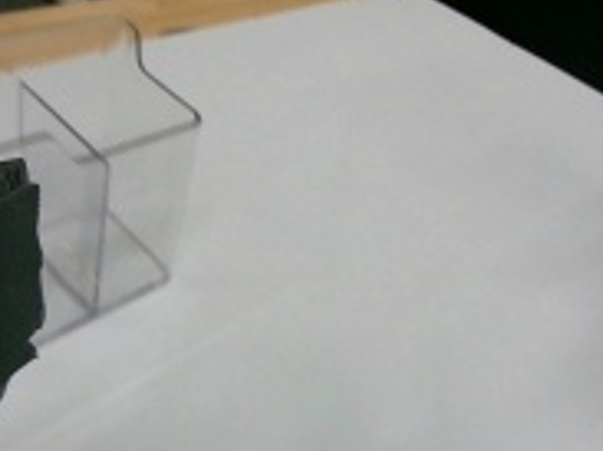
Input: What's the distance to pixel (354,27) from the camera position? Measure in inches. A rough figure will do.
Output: 23 inches
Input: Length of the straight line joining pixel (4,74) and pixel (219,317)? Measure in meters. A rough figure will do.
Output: 0.13 meters
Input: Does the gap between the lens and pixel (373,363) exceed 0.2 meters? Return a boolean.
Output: true
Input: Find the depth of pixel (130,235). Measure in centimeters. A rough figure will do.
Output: 28 centimeters
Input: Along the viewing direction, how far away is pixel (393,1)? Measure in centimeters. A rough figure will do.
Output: 64 centimeters
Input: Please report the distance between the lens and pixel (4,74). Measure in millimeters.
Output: 264 millimeters
